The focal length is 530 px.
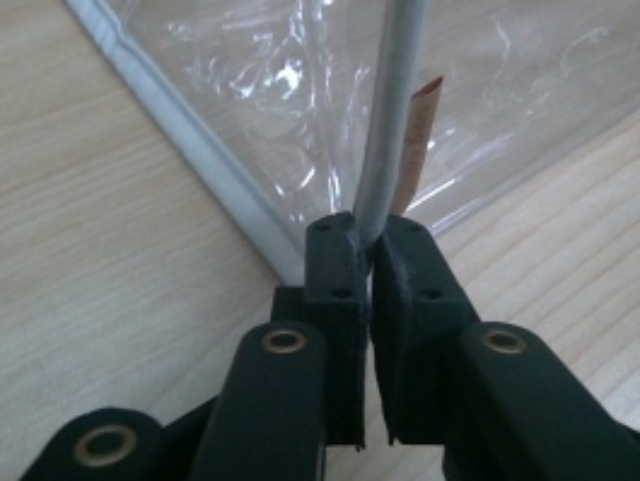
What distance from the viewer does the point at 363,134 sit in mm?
158

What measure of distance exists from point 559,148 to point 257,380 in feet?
0.423

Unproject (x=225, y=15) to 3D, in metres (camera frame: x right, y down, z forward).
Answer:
(-0.032, -0.076, 0.176)

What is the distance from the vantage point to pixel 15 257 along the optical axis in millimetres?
137

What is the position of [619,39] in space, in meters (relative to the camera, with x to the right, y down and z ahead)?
(0.101, -0.068, 0.177)

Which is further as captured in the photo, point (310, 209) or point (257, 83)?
point (257, 83)

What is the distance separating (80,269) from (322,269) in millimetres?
79

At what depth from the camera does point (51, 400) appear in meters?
0.121

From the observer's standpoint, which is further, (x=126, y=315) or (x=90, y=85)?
(x=90, y=85)

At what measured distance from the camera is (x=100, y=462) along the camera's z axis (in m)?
0.055

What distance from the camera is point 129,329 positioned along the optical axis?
129mm

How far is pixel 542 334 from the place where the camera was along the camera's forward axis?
0.132 meters

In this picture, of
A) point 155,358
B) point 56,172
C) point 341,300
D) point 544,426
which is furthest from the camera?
point 56,172

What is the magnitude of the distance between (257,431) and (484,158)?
120 millimetres

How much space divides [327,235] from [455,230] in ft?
0.188

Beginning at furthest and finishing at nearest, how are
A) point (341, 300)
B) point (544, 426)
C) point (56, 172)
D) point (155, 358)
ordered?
1. point (56, 172)
2. point (155, 358)
3. point (341, 300)
4. point (544, 426)

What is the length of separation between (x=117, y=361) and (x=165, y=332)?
13mm

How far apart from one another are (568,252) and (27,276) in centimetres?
14.4

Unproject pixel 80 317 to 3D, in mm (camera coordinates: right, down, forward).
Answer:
(-60, 19, 130)

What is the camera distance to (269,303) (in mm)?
133

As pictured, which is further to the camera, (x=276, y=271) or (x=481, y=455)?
(x=276, y=271)

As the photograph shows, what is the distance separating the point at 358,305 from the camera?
80mm

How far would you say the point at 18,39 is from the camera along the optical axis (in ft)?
0.558
